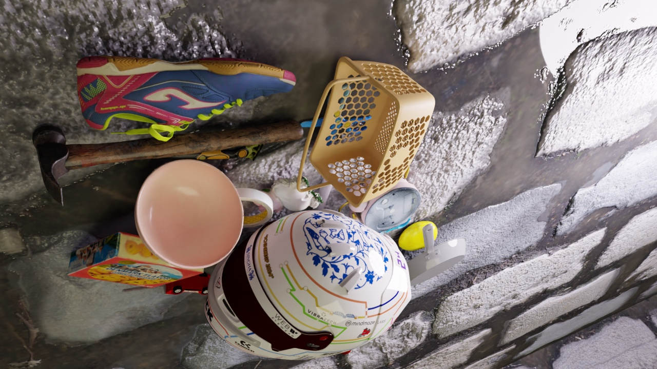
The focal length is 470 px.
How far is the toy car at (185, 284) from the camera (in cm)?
85.3
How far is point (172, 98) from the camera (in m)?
0.505
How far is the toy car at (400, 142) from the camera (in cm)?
79.2
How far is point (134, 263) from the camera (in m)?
0.694
